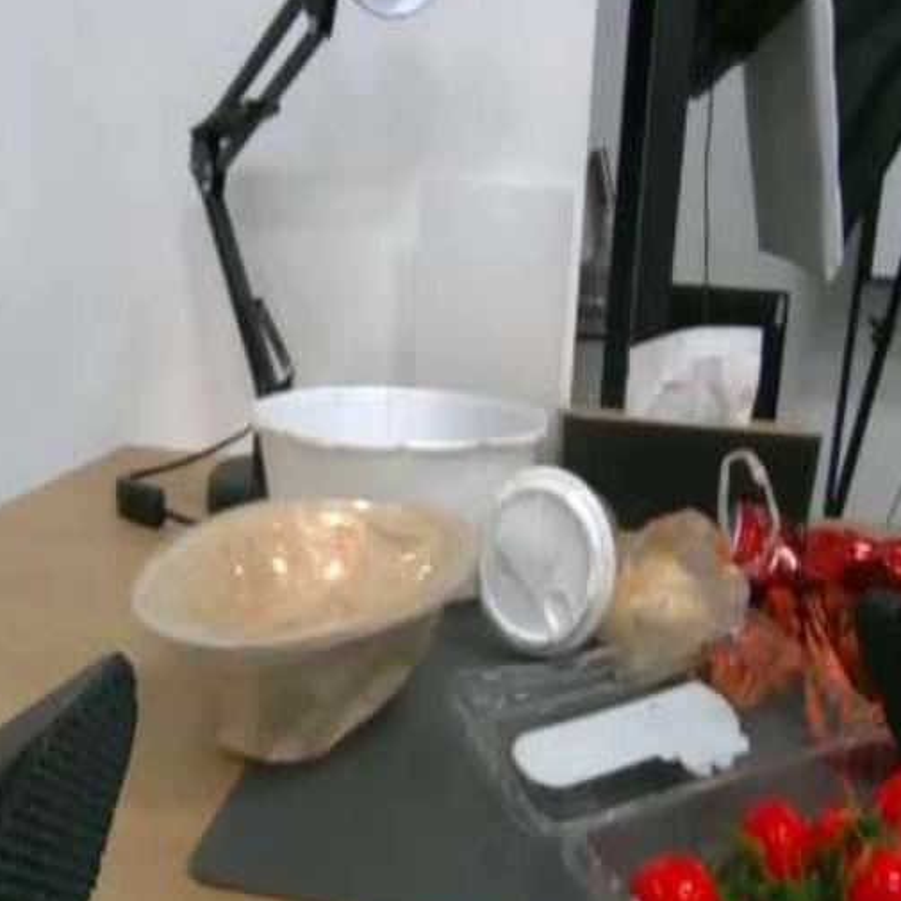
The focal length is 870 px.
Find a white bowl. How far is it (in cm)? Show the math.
Pixel: (252, 595)
Endpoints: (257, 504), (387, 700)
Size in pixels = √((387 − 257)² + (700 − 504)²) = 235 px
Real size ≈ 11.5 cm
Depth = focal length × real size ÷ size in pixels = 870 × 11.5 ÷ 235 = 42.6 cm
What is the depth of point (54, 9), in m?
0.849
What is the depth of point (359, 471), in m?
0.530
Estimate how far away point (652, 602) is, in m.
0.475
